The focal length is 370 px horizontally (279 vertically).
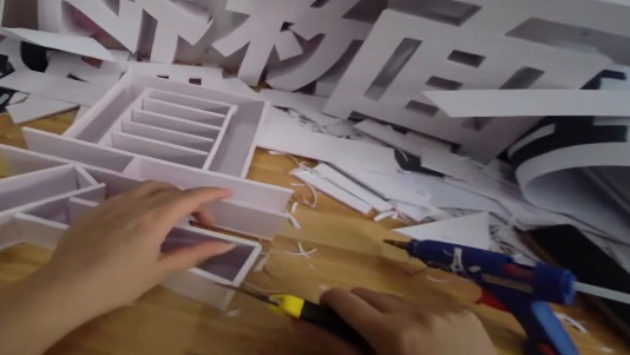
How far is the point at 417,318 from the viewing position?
0.26 meters

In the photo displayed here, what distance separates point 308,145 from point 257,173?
9.2 cm

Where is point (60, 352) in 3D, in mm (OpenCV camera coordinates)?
(-164, 153, 237)

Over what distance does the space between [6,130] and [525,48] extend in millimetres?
572

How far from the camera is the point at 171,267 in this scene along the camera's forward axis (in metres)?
0.24

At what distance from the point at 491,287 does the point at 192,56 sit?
0.54 metres

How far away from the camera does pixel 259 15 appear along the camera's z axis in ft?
1.53

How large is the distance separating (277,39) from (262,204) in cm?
33.5

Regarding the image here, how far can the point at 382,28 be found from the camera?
442mm

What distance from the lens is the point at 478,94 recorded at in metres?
0.43

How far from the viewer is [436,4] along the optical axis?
0.47 m

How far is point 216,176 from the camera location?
0.32 m

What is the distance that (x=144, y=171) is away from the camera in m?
0.29

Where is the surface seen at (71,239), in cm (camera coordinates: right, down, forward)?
(-14.9, 5.5, 21.3)

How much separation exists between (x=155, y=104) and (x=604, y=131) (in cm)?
43.6

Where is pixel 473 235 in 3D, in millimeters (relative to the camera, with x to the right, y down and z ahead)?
(145, 71, 458)

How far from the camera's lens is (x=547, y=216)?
51.2cm

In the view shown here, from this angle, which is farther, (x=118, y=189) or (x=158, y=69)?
(x=158, y=69)

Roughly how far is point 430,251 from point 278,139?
0.22 meters
